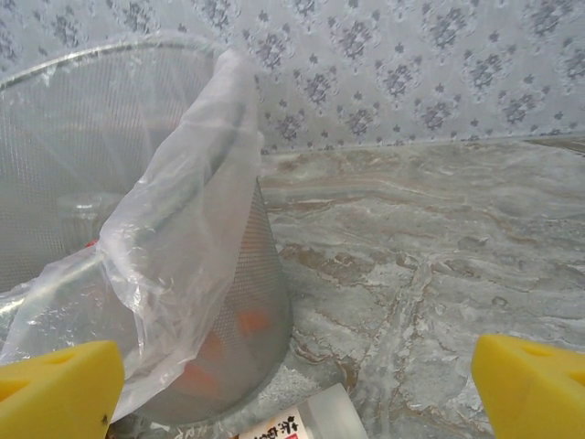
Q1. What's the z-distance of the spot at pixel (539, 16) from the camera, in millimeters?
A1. 427

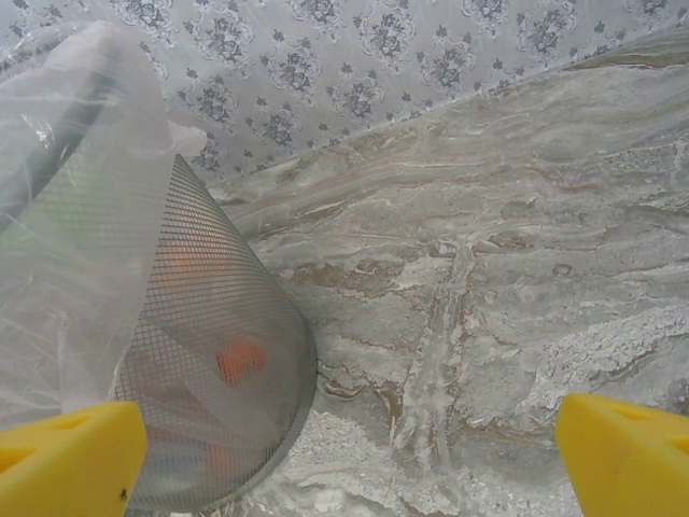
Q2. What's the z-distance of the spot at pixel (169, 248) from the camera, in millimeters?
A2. 217

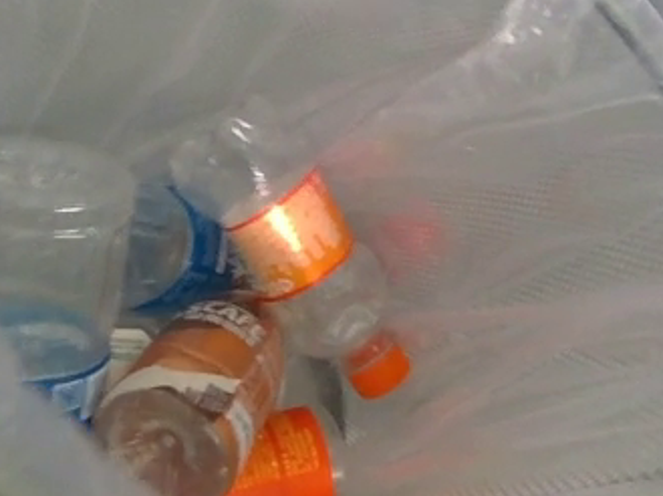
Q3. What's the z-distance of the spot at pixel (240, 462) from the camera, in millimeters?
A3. 306

